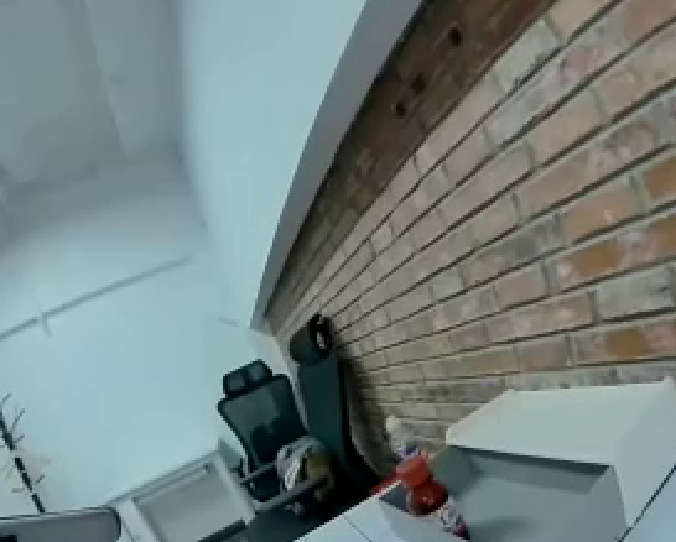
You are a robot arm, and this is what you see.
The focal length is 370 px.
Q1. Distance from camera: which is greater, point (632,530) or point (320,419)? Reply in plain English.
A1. Point (320,419) is further.

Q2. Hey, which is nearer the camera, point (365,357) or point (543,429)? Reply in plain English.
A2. That would be point (543,429).

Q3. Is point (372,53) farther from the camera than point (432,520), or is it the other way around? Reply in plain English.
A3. Point (372,53).

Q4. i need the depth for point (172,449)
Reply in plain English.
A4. Close to 245.9 cm.

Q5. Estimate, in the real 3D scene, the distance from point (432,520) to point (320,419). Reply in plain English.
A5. They're about 122.2 cm apart.

